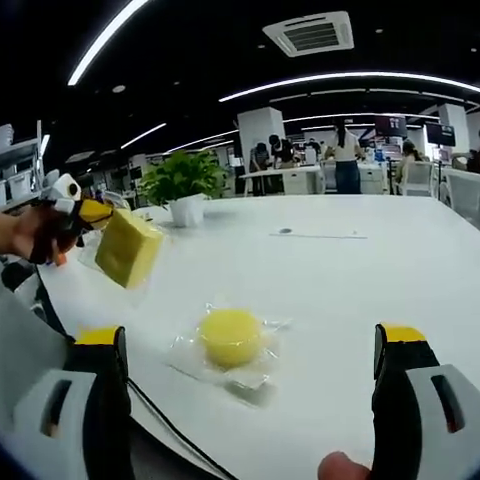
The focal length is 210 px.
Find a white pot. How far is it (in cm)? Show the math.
Location: (187, 210)
Edge pixels: (172, 216), (203, 208)
Apparent size = sqrt((203 - 172)**2 + (216 - 208)**2) = 32 px
Physical size ~ 13.9 cm
Distance from the camera = focal length * physical size / apparent size = 210 * 13.9 / 32 = 91.2 cm
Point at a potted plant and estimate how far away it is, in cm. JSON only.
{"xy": [187, 177], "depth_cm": 78.5}
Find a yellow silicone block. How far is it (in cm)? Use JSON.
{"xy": [130, 245], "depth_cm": 21.4}
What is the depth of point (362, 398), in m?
0.148
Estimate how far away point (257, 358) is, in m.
0.234
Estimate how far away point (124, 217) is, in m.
0.222
